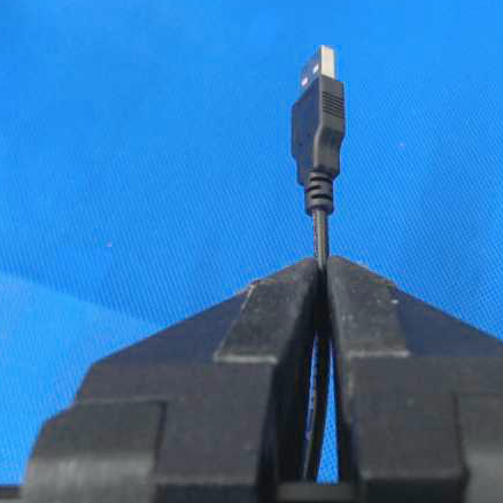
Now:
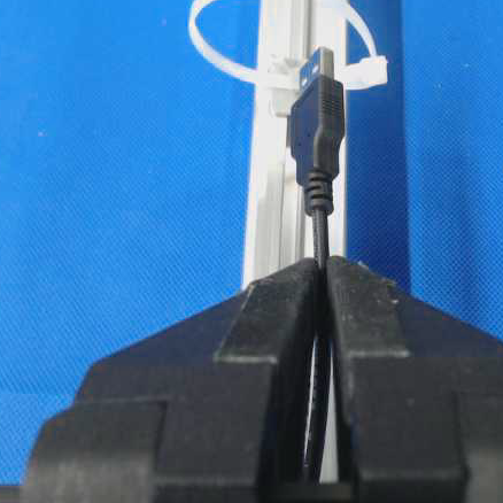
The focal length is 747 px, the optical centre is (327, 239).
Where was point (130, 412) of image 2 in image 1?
on the gripper
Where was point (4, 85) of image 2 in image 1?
[376, 65]
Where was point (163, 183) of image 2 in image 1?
out of view
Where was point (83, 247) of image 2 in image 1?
[442, 248]
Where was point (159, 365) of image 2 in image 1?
on the gripper
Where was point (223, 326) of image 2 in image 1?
on the gripper
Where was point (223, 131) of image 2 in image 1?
out of view
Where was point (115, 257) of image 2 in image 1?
[474, 267]
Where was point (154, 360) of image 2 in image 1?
on the gripper
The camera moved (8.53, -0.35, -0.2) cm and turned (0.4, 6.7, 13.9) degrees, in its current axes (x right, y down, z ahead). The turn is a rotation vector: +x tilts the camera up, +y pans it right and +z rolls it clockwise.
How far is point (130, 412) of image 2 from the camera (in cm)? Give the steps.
In image 1: it moves with the camera, so can't triangulate
Estimated depth ≈ 7.7 cm
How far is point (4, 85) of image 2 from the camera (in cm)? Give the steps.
In image 1: (376, 65)
Lens distortion: small
Without the rotation = (376, 65) rotated by (-0.4, -6.7, -13.9) degrees = (247, 74)
Parallax in x = 247 - 4 = 243 px
Pixels from centre = 247 - 327 = -80 px
Depth = (focal length × move right - pixels from centre × move ahead) / parallax = (747 × 8.53 - (-80) × (-0.2)) / 243 = (6371.91 - 16) / 243 = 6355.91 / 243 = 26.2 cm
